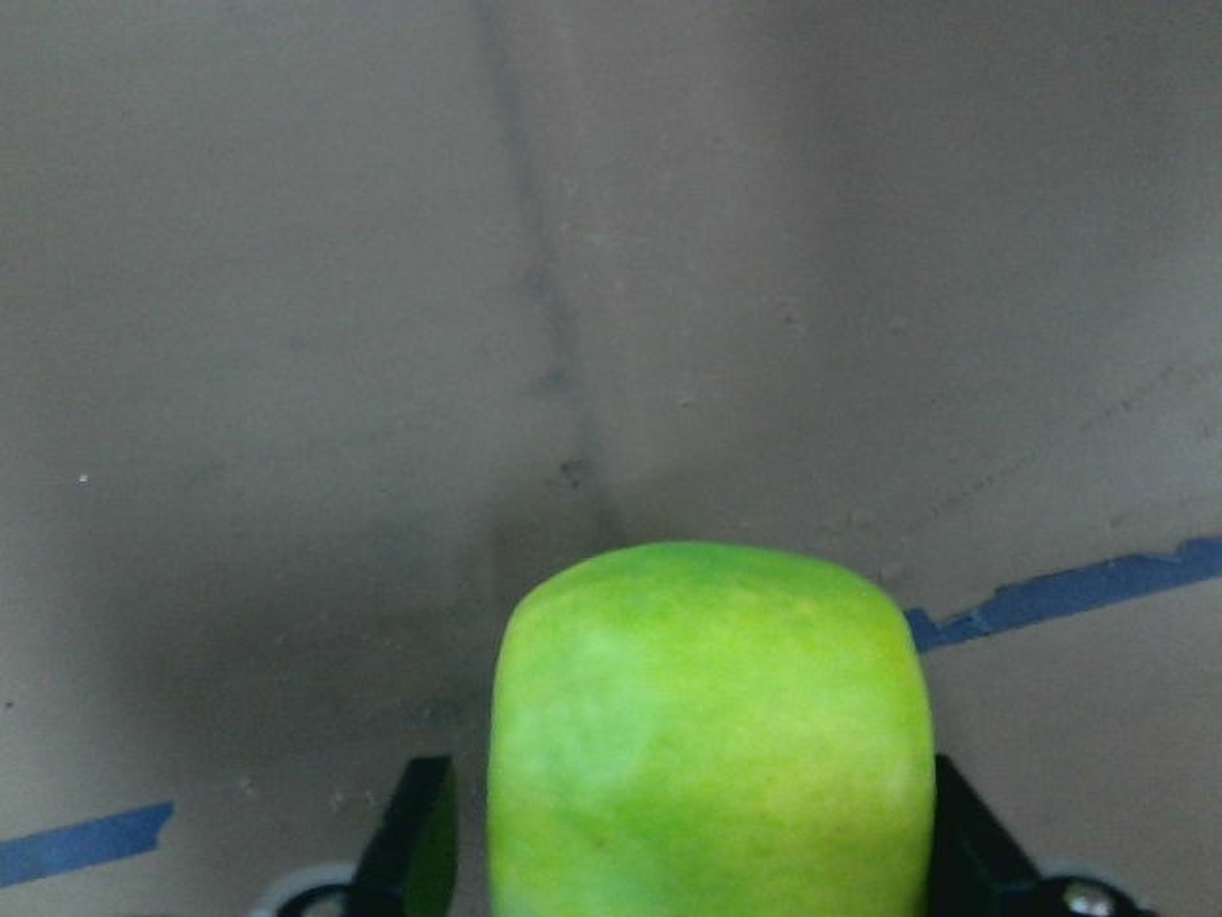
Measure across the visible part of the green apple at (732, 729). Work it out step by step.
Actual span ~ 6.8 cm
Edges: (493, 729), (930, 729)
Apparent span = 930 - 493 = 437 px
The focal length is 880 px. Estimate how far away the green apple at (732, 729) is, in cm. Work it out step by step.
Depth = focal length * actual span / apparent span = 880 * 6.8 / 437 = 13.7 cm
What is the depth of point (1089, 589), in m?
0.193
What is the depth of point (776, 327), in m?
0.180
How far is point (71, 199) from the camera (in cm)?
16.8
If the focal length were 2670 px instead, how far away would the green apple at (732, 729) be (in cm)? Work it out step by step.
Depth = focal length * actual span / apparent span = 2670 * 6.8 / 437 = 41.5 cm
